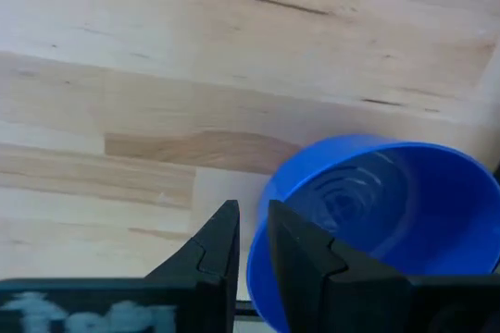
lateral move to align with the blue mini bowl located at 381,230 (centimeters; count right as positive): 8.2
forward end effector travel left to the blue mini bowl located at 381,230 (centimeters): 6.4
